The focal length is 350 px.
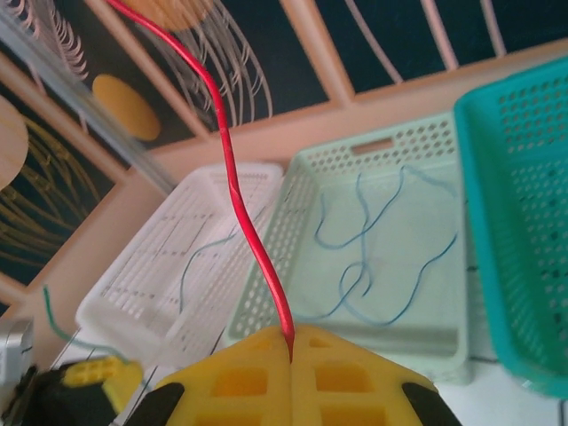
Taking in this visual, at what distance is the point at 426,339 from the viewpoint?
0.364 metres

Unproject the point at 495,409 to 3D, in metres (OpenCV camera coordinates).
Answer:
(0.183, 0.166, 0.299)

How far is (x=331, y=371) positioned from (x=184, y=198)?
649 mm

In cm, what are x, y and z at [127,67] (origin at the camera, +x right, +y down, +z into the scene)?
(-31.6, -30.0, 70.2)

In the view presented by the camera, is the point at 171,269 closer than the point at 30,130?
Yes

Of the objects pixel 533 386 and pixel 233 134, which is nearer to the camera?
pixel 533 386

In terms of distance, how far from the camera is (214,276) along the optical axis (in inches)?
18.13

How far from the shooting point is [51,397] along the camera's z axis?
286mm

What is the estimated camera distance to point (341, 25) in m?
0.473

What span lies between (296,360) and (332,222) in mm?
484

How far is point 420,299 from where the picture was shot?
39.5 cm

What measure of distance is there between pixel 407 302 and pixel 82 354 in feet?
2.013

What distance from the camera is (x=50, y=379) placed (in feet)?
1.005

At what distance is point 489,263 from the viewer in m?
0.277

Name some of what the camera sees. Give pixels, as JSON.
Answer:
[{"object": "red wire", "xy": [236, 209]}]

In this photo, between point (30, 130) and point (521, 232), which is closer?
point (521, 232)

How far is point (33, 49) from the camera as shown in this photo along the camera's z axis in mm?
743

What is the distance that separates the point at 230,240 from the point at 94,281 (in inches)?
16.36
